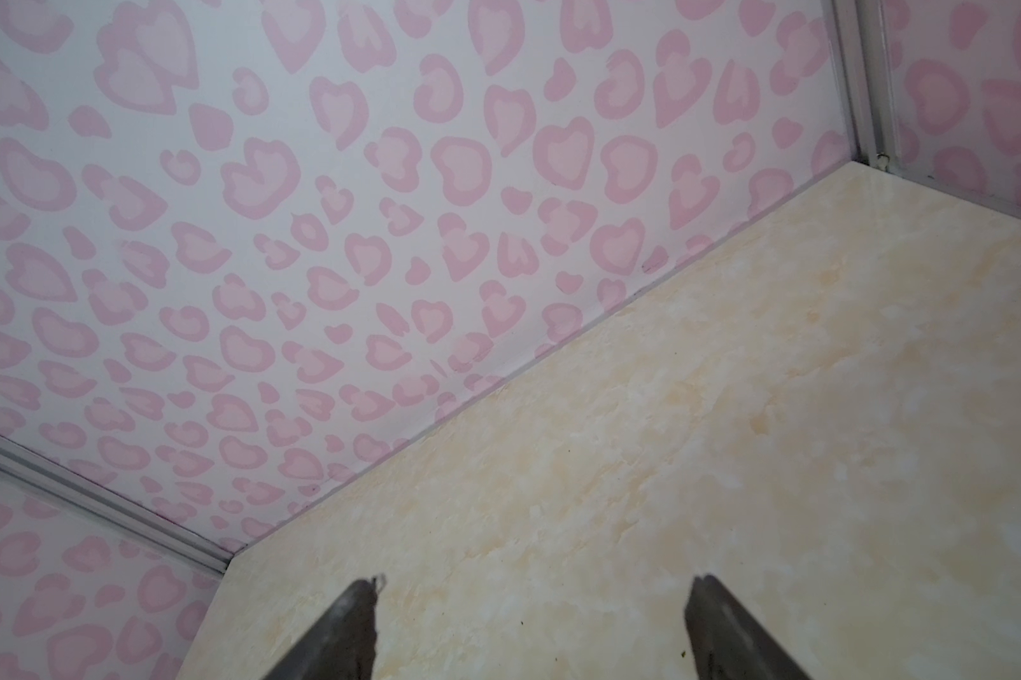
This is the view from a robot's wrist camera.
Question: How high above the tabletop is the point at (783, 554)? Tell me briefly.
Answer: Its height is 0.000 metres.

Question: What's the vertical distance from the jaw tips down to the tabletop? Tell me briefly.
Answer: The tips are 0.241 metres up.

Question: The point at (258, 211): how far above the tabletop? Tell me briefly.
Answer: It's 0.345 metres up.

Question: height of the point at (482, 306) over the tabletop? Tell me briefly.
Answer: Its height is 0.093 metres.

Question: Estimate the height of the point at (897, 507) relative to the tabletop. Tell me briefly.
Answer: Its height is 0.000 metres.

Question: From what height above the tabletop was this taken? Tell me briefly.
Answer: The camera is at 0.322 metres.

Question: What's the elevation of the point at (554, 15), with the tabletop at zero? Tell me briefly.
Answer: It's 0.293 metres up.

